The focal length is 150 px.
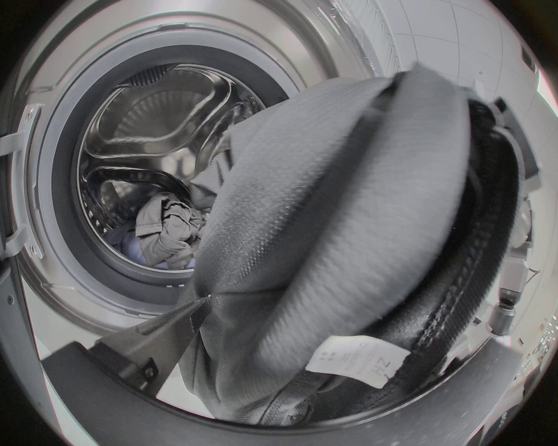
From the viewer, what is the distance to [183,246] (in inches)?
9.63

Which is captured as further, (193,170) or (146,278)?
(193,170)

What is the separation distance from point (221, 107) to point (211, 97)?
0.125ft

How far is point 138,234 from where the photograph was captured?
0.201 m

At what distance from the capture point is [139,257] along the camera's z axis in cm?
20.4

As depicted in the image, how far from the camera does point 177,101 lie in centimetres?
25.2

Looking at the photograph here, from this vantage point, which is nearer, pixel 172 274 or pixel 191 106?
pixel 172 274

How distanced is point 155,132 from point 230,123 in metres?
0.196

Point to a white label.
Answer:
(355, 359)

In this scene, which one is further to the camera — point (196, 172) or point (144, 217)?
point (196, 172)

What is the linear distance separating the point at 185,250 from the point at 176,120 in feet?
0.969

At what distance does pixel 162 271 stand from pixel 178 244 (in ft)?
0.179

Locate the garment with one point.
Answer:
[325, 232]

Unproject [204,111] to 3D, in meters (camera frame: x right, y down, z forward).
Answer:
(-0.181, -0.276, 0.301)

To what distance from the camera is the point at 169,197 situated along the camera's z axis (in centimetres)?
27.4

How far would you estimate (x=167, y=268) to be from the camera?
0.216 metres

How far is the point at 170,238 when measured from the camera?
0.762ft

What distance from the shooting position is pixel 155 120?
24.0cm

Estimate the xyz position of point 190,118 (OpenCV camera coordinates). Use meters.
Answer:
(-0.208, -0.249, 0.285)
